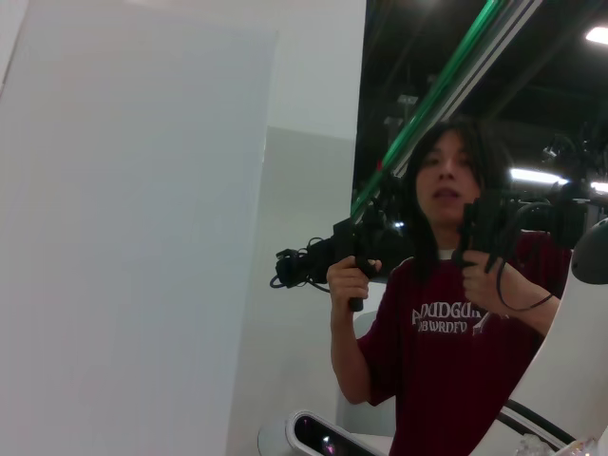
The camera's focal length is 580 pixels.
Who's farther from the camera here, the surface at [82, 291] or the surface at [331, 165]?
The surface at [331, 165].

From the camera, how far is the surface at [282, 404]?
1.85 meters.

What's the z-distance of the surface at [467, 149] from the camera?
1.09 meters.

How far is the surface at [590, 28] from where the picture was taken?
3.59 meters.

